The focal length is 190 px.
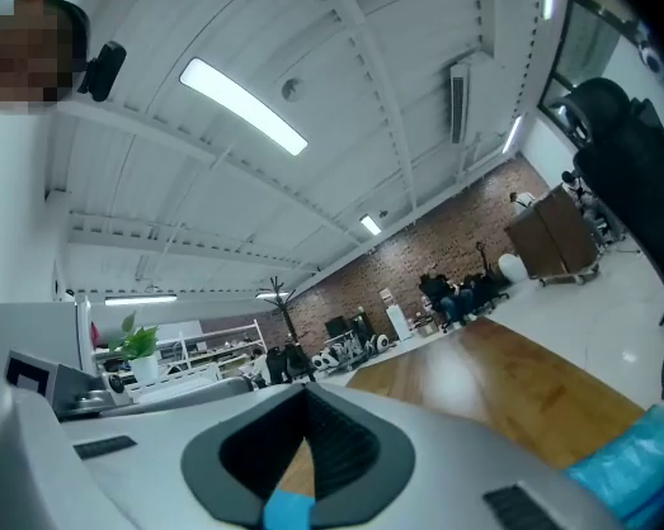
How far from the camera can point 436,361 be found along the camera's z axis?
508mm

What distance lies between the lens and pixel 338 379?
3.116 m

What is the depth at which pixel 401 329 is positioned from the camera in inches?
161.50

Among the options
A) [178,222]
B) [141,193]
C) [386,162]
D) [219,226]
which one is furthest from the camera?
[386,162]

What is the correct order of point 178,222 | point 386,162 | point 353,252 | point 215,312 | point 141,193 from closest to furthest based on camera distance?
point 141,193, point 178,222, point 386,162, point 215,312, point 353,252

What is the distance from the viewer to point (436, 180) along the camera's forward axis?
12.958 ft

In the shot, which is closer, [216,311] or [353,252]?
[216,311]

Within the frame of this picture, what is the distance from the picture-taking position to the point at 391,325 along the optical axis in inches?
176.20

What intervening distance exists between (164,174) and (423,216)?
194.24 inches

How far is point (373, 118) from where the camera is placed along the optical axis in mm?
2082

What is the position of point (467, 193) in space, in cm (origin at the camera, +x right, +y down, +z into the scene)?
(323.0, -173.1, 407.6)

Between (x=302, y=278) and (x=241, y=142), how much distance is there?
13.719ft

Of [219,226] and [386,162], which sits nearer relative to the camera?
[219,226]

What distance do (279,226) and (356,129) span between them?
5.973ft

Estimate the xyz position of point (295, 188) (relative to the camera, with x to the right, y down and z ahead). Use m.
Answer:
(-0.488, -1.073, 2.555)

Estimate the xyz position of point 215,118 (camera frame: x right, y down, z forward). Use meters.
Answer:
(-0.939, -1.293, 1.258)

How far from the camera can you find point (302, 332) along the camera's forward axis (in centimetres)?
552.5

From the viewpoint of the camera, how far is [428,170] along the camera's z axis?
3507mm

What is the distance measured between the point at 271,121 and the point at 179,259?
2.419 m

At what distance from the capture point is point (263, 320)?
5174 mm

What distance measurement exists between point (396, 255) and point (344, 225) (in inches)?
61.30

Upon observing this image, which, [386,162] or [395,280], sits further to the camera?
[395,280]

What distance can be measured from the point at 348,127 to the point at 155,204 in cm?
234.7
